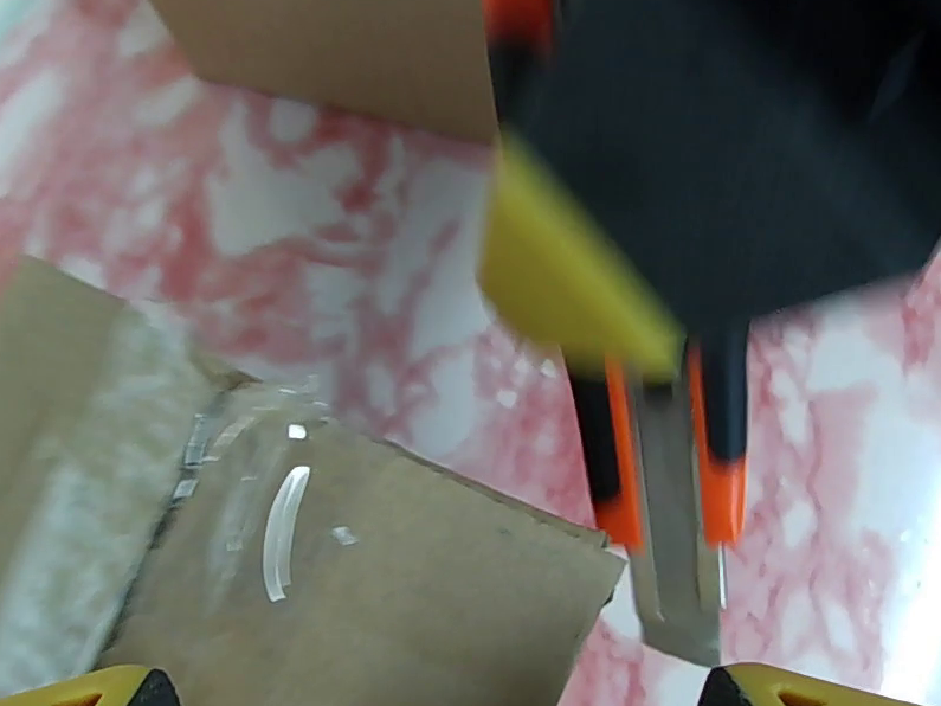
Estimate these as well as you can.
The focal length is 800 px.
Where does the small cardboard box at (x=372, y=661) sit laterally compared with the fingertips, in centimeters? left by 0.4 cm
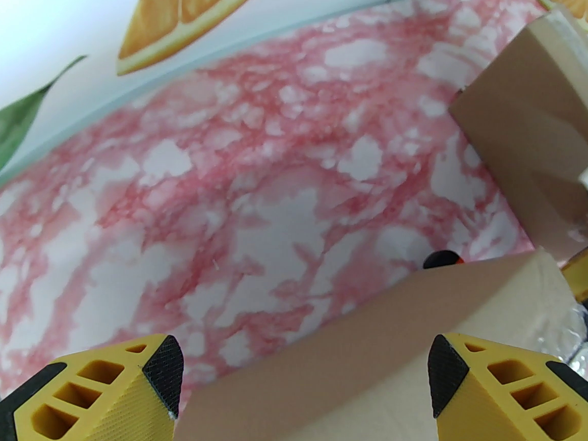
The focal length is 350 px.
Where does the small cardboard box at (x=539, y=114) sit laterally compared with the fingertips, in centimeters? right by 22.9 cm
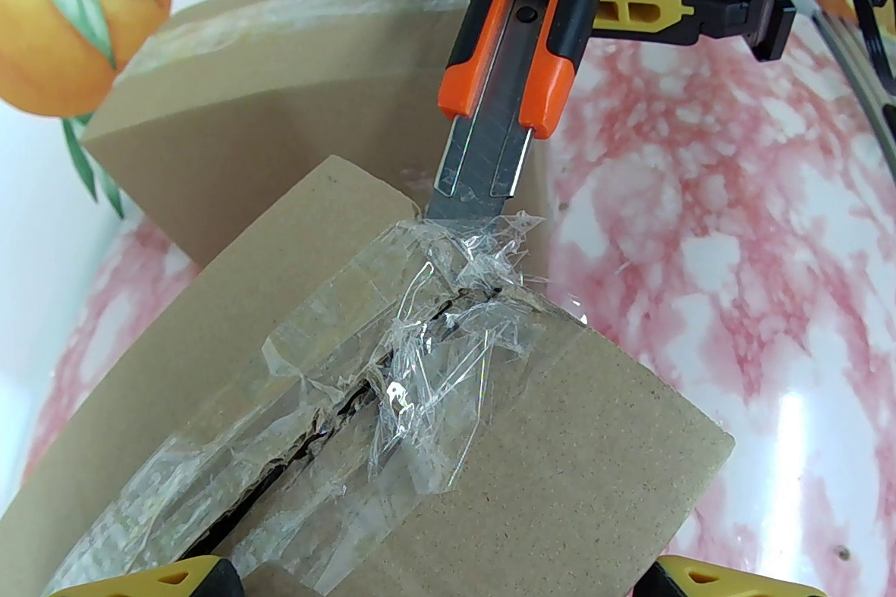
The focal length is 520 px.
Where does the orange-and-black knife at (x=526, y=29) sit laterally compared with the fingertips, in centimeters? right by 3.1 cm
